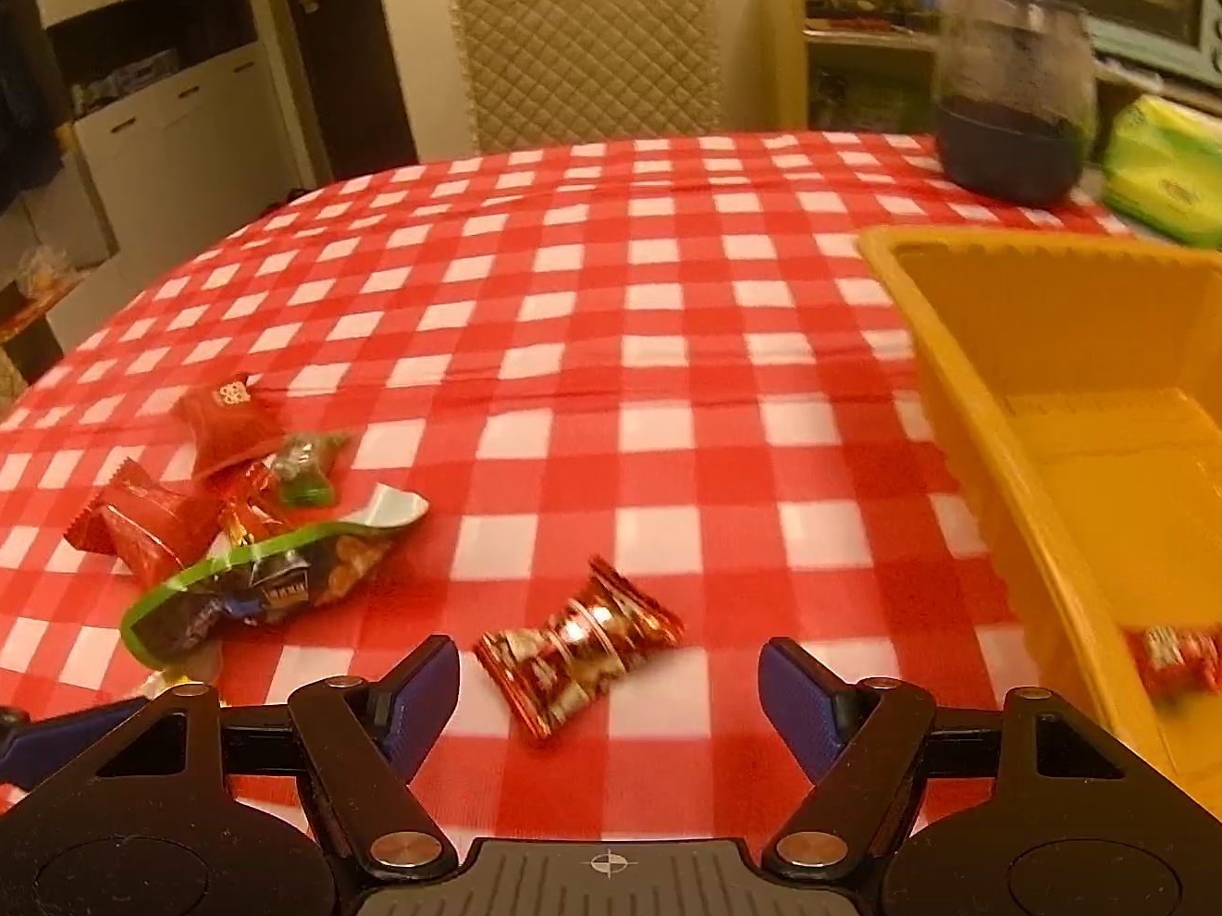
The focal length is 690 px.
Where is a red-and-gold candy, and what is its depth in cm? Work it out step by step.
Location: (583, 649)
Endpoints: (505, 698), (643, 592)
Apparent size = √((643 − 505)² + (698 − 592)²) = 174 px
Actual size ≈ 4.9 cm
Distance = focal length × actual size ÷ apparent size = 690 × 4.9 ÷ 174 = 19.4 cm
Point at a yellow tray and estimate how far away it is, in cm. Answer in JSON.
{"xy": [962, 363], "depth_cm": 17.2}
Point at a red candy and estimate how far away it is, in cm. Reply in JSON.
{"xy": [1179, 654], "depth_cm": 14.2}
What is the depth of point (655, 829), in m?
0.16
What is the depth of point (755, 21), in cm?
107.0
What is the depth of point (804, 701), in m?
0.11
